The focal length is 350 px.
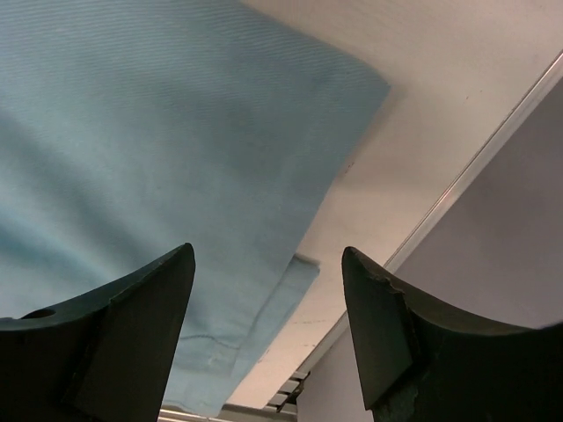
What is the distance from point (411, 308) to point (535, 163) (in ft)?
0.434

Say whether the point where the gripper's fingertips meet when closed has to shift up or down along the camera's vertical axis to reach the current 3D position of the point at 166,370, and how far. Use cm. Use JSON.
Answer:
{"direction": "down", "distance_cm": 3.6}

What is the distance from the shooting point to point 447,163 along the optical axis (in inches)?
6.59

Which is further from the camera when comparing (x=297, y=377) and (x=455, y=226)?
(x=297, y=377)

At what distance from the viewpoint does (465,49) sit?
5.31 inches

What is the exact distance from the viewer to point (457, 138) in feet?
0.521

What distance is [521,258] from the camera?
0.170 metres

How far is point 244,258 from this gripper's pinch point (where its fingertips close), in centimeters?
5.8

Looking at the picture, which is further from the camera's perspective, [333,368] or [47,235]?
[333,368]

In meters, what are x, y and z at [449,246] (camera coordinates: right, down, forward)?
(0.097, 0.018, 0.199)

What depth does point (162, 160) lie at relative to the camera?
0.164m

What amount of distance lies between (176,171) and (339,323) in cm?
16.4

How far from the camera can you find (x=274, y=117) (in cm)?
15.2

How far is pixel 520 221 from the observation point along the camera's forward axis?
172 mm

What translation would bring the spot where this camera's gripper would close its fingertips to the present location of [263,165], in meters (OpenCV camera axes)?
(-0.003, -0.041, 0.017)

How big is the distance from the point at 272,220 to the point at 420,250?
93mm

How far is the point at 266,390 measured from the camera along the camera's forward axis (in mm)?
306

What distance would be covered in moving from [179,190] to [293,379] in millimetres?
236

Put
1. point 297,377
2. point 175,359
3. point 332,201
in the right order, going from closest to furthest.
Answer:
point 332,201 < point 175,359 < point 297,377

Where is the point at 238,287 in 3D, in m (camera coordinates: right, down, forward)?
(-0.028, 0.046, 0.221)

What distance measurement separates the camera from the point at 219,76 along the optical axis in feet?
0.462

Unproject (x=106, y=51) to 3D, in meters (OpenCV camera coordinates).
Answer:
(-0.069, -0.065, 0.134)

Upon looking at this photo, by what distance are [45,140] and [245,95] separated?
0.096 metres

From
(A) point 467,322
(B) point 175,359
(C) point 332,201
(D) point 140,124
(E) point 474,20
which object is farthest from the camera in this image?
(B) point 175,359

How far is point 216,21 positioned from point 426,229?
0.499 ft

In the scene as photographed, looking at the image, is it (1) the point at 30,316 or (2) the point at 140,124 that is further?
(2) the point at 140,124

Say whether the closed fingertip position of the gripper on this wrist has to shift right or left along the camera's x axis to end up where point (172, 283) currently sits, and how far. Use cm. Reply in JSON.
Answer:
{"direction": "left", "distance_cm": 3.2}
